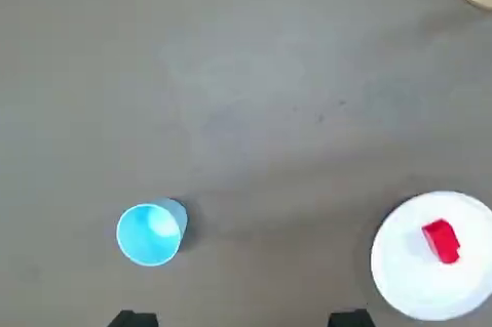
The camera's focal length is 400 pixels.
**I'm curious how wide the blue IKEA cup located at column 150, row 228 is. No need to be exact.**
8 cm

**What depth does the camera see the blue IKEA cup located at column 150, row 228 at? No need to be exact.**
53 cm

